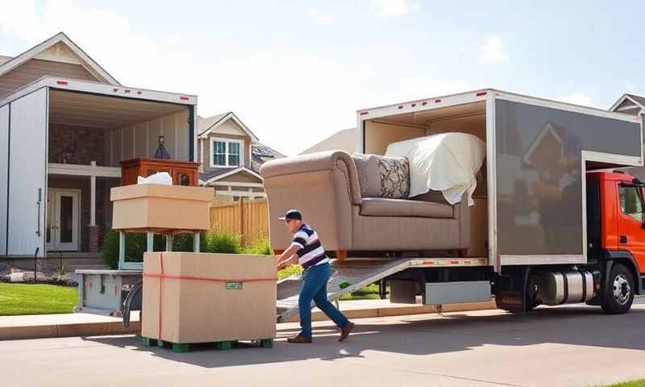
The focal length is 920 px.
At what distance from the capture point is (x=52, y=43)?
31.9 m

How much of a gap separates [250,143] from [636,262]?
87.0ft

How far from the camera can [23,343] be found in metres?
12.0

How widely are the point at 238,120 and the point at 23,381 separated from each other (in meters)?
32.7

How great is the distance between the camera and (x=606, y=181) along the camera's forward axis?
56.0 ft

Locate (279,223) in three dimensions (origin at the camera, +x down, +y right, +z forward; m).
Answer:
(0.50, -0.71, 15.04)

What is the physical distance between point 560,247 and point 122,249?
759cm

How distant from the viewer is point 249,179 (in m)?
39.6

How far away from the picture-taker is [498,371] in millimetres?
9508

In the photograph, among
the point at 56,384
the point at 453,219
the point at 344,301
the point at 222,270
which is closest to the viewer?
the point at 56,384

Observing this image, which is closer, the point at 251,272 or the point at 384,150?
the point at 251,272

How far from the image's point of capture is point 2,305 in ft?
50.1

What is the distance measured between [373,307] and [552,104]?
4988 mm

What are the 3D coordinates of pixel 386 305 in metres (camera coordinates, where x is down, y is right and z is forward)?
(2.17, 1.25, 17.81)

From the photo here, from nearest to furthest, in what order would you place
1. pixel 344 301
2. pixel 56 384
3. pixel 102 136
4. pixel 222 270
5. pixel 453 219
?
pixel 56 384 < pixel 222 270 < pixel 453 219 < pixel 344 301 < pixel 102 136

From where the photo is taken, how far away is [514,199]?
15.1 m

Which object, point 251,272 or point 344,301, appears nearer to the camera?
point 251,272

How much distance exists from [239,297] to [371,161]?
4475 mm

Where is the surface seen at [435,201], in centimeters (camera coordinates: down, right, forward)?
(14, 188, 1516)

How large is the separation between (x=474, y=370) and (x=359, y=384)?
1.63m

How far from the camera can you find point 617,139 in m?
17.2

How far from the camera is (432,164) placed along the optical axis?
598 inches

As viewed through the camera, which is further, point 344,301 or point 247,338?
point 344,301
